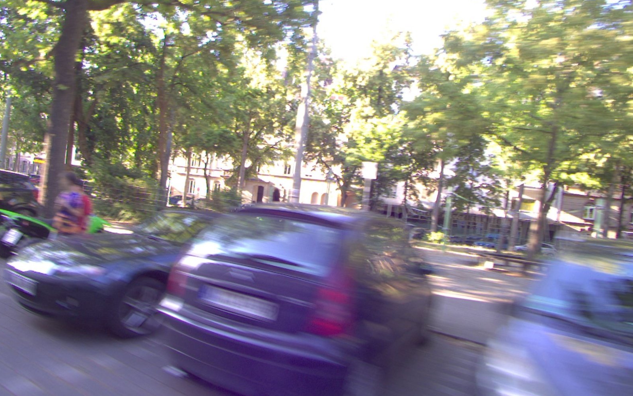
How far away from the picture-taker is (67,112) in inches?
344

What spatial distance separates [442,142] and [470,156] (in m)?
22.5

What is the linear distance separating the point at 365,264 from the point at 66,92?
877cm

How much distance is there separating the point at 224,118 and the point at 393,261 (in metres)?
16.1

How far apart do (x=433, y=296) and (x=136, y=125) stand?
23626mm

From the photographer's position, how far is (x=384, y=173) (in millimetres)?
23296

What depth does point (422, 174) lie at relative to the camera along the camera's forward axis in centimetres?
3541

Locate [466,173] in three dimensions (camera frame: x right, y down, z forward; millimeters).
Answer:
(14140, -2194, 37527)

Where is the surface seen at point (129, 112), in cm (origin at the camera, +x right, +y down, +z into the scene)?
(-1023, -449, 2148)

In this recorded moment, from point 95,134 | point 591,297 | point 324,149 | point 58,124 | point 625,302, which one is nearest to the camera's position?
point 591,297

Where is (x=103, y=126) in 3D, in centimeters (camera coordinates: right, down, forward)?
(-1317, -424, 2424)

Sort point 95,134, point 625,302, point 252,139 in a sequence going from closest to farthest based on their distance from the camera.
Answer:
1. point 625,302
2. point 95,134
3. point 252,139

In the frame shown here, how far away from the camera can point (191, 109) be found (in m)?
16.2

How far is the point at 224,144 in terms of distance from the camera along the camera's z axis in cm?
2554

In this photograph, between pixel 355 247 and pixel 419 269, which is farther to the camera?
pixel 419 269

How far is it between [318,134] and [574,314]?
29892mm

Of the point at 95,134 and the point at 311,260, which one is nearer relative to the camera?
the point at 311,260

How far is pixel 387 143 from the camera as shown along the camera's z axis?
22851 millimetres

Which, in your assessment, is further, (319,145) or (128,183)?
(319,145)

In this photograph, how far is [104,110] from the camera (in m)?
24.0

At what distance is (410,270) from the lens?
3940 millimetres

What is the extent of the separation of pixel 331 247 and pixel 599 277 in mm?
2046

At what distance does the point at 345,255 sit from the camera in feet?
8.57
